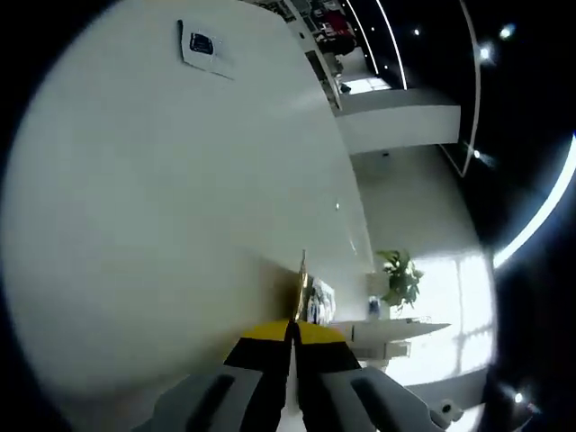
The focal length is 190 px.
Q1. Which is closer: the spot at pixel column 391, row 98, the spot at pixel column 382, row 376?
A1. The spot at pixel column 382, row 376

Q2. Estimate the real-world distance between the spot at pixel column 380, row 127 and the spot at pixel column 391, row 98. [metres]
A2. ~0.50 m

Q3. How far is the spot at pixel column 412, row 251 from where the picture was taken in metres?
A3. ~2.22 m

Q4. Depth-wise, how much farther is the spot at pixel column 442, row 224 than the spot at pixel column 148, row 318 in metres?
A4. ~2.08 m

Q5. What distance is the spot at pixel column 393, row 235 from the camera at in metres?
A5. ~2.42 m

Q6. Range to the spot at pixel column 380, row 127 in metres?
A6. ~2.06 m

